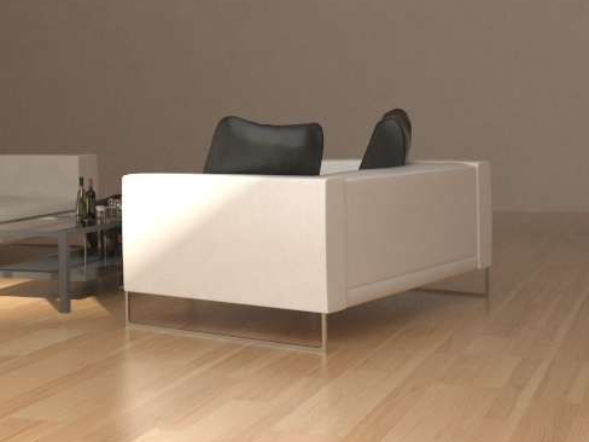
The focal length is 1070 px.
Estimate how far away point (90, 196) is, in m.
6.31
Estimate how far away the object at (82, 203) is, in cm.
623.2
